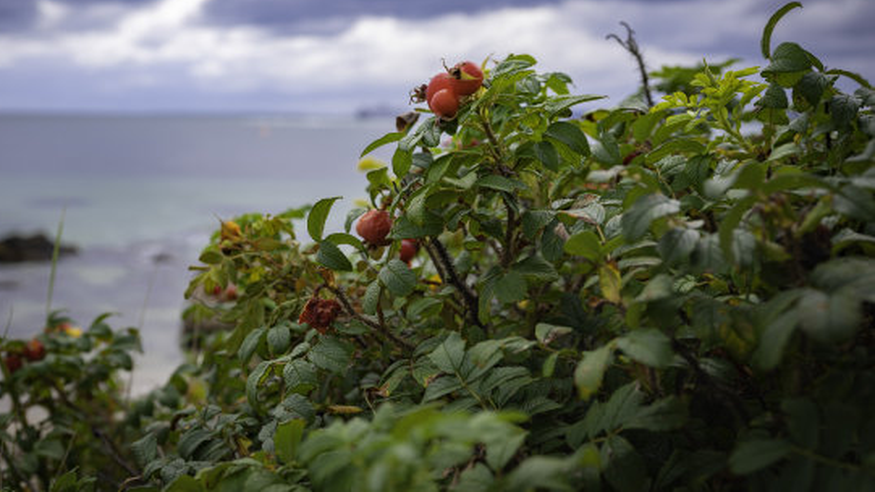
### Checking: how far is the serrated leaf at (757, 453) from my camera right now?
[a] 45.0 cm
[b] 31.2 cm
[a] 45.0 cm

